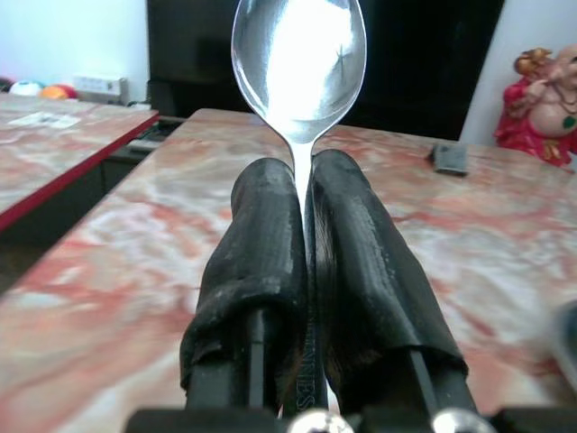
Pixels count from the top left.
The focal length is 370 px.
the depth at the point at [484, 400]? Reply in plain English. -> The camera is separated from the point at [484, 400] by 10 inches.
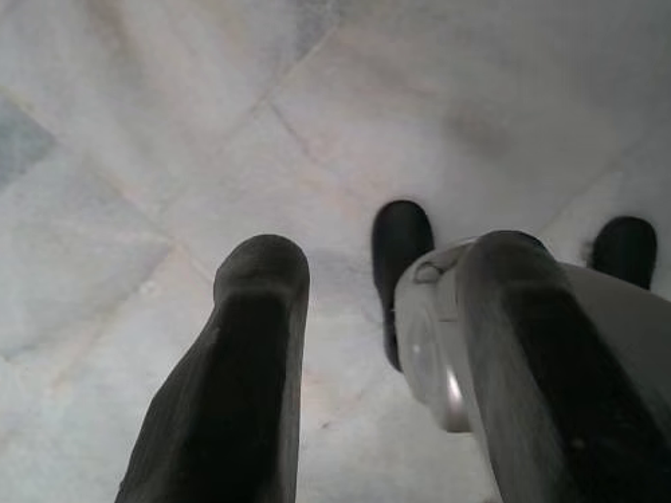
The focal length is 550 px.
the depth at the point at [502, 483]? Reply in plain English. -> The camera is separated from the point at [502, 483] by 3 inches.
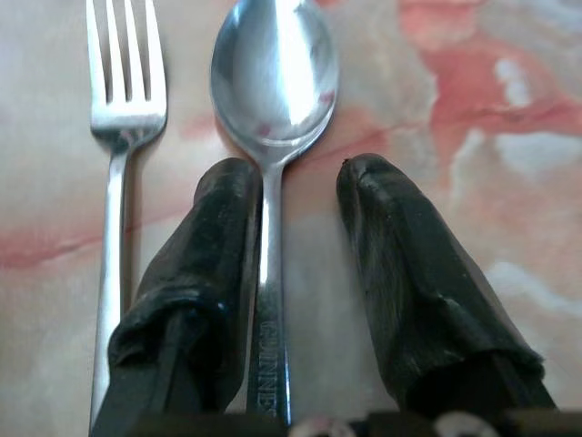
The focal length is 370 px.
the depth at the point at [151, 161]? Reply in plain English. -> The camera is separated from the point at [151, 161] by 4 inches.
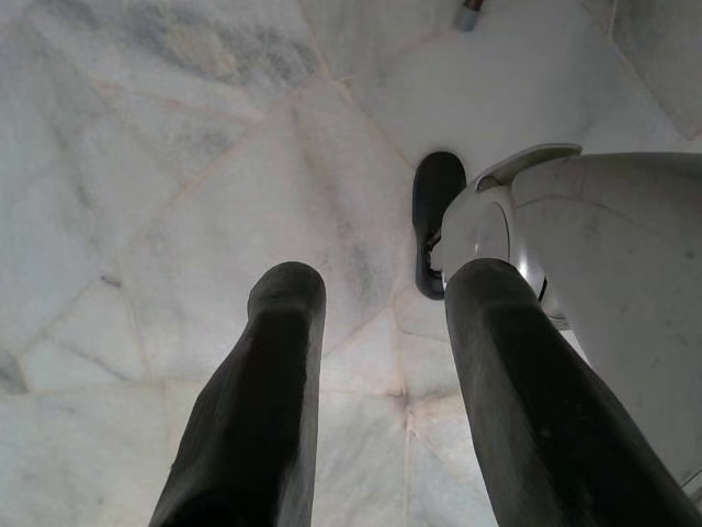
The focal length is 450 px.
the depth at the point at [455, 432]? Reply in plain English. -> The camera is separated from the point at [455, 432] by 25 inches.
